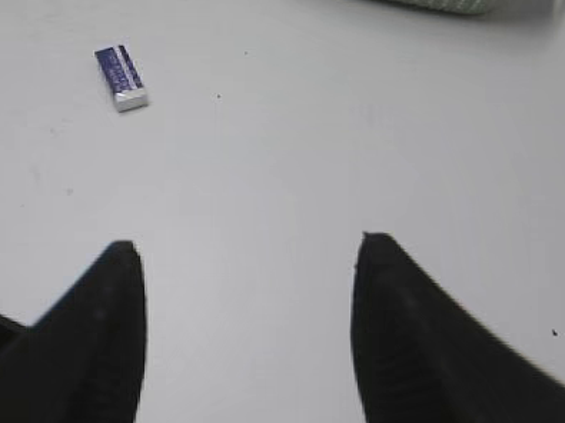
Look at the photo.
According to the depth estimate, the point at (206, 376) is fourteen inches from the camera.
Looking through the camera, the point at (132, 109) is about seventeen inches away.
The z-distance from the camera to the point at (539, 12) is twenty inches.
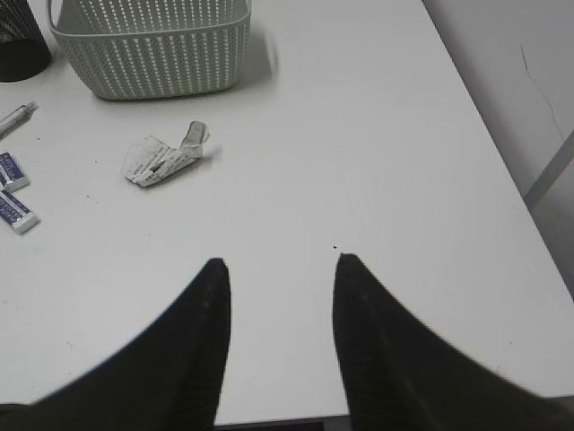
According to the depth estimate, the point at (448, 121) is nineteen inches from the camera.
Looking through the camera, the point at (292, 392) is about twelve inches away.
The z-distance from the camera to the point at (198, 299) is four inches.
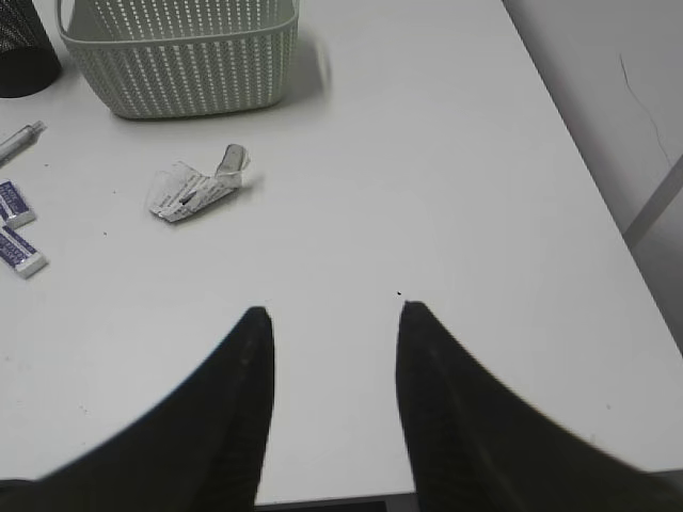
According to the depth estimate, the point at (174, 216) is seventeen inches from the camera.
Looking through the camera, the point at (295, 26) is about eighteen inches away.
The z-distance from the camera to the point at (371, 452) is thirteen inches.
